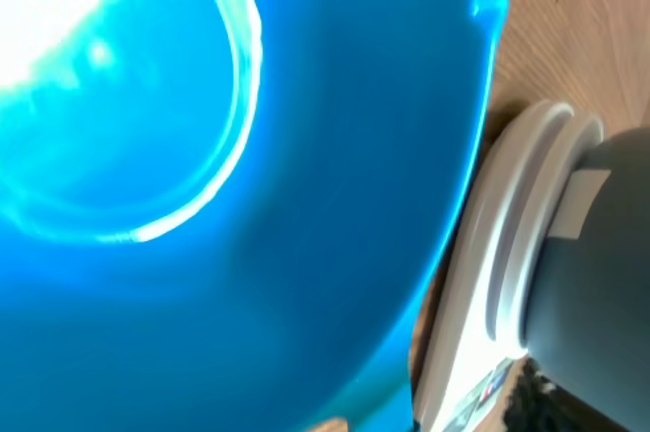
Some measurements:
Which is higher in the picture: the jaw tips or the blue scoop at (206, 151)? the blue scoop at (206, 151)
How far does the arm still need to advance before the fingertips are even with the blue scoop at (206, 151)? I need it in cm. 1.8
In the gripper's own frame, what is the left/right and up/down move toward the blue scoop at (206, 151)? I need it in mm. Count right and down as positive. -31, -49
